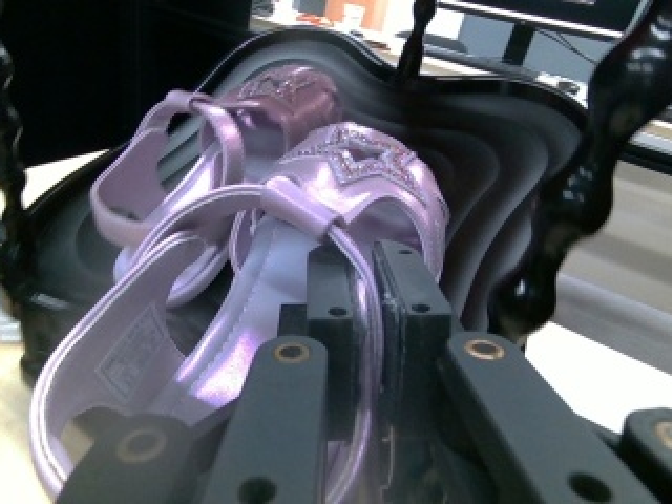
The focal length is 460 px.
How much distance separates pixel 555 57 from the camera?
1.564m

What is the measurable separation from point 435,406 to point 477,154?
0.786 feet

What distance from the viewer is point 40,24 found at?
1.317m

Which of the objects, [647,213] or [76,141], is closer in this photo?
[647,213]

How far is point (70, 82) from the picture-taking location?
144.6cm

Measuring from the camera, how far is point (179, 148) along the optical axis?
30.9 cm

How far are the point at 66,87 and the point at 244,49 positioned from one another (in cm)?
138.7

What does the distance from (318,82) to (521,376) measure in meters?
0.241

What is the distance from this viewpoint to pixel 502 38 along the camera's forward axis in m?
1.670

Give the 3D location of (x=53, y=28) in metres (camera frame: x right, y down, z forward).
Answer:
(-0.864, -0.685, 1.351)

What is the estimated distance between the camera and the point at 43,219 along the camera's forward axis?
0.264 metres

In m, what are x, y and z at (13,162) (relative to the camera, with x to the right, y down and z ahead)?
(-0.167, -0.046, 0.228)

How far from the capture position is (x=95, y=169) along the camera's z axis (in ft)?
0.943

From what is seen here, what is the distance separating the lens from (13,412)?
0.907 feet

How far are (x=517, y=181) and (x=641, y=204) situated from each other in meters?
1.025

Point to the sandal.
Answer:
(179, 355)

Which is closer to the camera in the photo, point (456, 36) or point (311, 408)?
point (311, 408)

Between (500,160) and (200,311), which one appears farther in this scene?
(500,160)
